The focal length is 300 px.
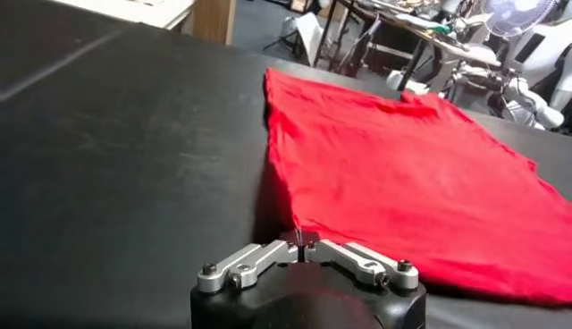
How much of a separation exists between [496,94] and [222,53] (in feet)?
6.623

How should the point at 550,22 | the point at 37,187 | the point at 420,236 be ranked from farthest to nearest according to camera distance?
the point at 550,22
the point at 420,236
the point at 37,187

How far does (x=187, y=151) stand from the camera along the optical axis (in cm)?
32.1

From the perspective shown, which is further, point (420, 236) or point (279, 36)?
point (279, 36)

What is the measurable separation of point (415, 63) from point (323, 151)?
2.335 metres

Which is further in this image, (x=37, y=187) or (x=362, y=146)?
(x=362, y=146)

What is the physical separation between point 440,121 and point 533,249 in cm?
31.5

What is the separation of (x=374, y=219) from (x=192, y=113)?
0.260 metres

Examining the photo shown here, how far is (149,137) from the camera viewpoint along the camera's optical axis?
323 millimetres

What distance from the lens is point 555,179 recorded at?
0.544 metres

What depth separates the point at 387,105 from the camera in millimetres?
563

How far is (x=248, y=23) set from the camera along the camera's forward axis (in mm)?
3984

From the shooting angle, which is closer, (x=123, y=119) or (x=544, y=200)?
(x=123, y=119)

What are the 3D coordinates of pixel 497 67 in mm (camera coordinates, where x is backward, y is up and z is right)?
(-1628, 548, 1179)

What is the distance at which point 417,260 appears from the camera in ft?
0.924

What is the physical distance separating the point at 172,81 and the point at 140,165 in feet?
0.662

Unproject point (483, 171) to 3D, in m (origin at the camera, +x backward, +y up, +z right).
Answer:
(-0.467, -0.009, 0.314)

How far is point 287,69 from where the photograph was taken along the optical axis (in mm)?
616

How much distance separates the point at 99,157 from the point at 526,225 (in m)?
0.512

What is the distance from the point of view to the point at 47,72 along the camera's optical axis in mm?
369

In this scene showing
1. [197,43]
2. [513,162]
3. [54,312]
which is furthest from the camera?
[197,43]

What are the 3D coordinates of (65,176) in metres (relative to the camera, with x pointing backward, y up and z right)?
(-0.251, -0.009, -0.191)

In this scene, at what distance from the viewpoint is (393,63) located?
3840mm
